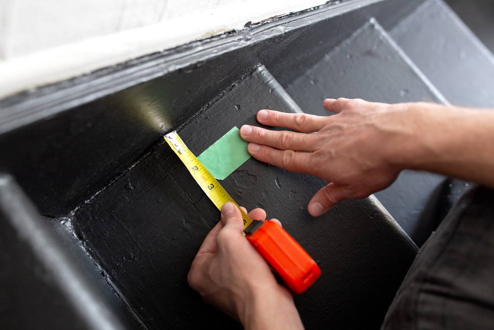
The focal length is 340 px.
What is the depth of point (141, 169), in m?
0.371
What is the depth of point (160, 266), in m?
0.355
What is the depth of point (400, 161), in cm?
30.7
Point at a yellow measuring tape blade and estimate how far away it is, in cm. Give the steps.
Pixel: (202, 175)
Endpoints: (167, 134), (247, 225)
Size in the image = sqrt((247 - 167)**2 + (225 - 134)**2) = 121 px
Actual size ~ 13.1 cm
Depth = focal length * actual size / size in the image = 340 * 13.1 / 121 = 36.8 cm
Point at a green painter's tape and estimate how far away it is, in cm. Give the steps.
Pixel: (225, 155)
Endpoints: (209, 170), (241, 139)
Size in the image = sqrt((241 - 209)**2 + (170 - 139)**2) = 45 px
Actual size ~ 5.0 cm
Depth = focal length * actual size / size in the image = 340 * 5.0 / 45 = 37.8 cm
